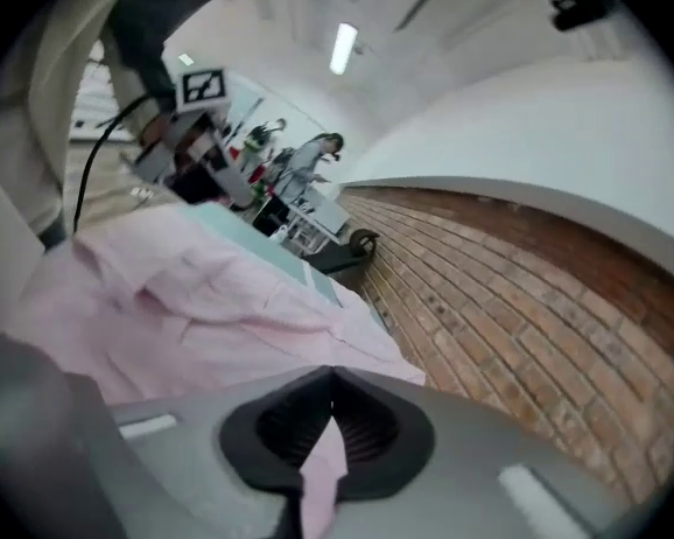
Query: How far away does the shirt located at (x=192, y=295) sit from the point where this was shot? In mm, please. Roughly is fine. Return JSON.
Result: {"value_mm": 223}
Query: Depth reading at the surface at (x=323, y=201)? In mm, please. Roughly is fine. Return JSON.
Result: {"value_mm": 1673}
Query: what is distance of the surface at (x=250, y=203) to the camera
In mm, please. Roughly is fine. Return JSON.
Result: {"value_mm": 229}
Query: How far away from the viewer does the surface at (x=454, y=168) sit? In mm, please. Roughly is fine. Return JSON.
Result: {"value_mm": 663}
Query: Checking: how far is the surface at (x=386, y=205) from my camera right now? In mm, please. Roughly is fine. Return JSON.
Result: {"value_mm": 1344}
Query: Distance from camera: which is greater, the surface at (x=485, y=382) or the surface at (x=362, y=380)? Return JSON.
Result: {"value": "surface at (x=485, y=382)"}
